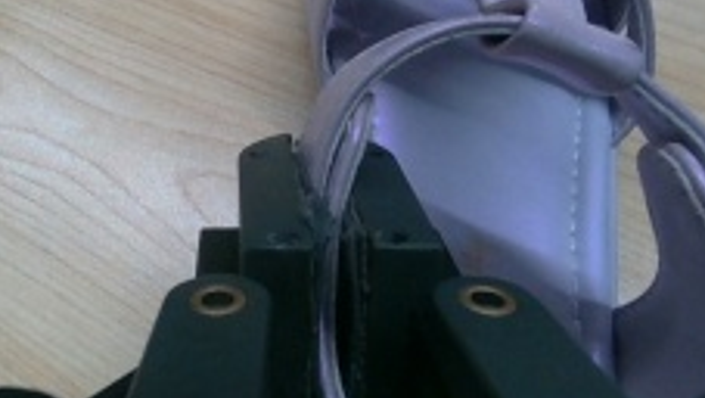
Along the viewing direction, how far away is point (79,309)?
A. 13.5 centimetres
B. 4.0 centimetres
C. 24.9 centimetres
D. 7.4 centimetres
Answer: A
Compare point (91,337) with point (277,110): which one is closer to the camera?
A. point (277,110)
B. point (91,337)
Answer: B
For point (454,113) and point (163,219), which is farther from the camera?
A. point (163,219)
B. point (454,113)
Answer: A
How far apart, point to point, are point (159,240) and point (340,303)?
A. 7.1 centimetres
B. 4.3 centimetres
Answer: A
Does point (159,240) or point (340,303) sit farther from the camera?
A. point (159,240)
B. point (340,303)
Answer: A
